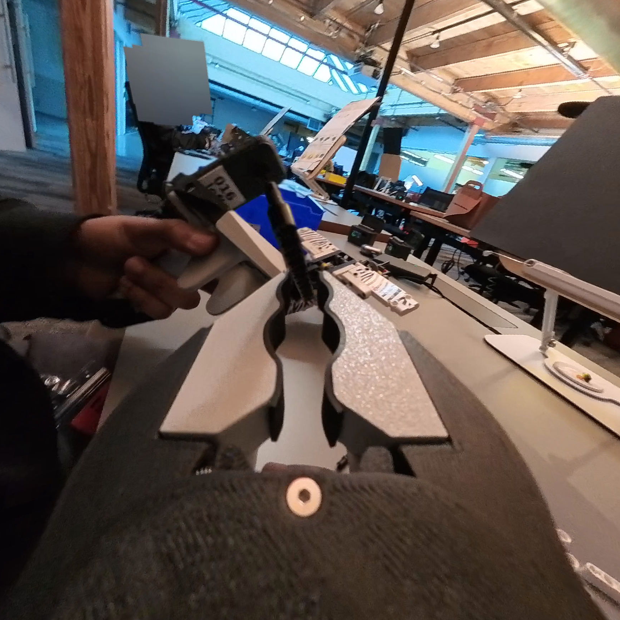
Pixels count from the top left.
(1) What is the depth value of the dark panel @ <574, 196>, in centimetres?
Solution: 42.2 centimetres
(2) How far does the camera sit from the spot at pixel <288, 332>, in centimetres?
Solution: 34.8 centimetres
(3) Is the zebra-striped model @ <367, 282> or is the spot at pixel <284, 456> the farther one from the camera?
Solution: the zebra-striped model @ <367, 282>
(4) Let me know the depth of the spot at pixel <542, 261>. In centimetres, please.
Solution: 41.8 centimetres
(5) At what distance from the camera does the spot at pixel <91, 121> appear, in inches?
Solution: 56.3 inches
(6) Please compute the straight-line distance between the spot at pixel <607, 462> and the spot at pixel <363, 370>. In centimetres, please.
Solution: 38.8 centimetres
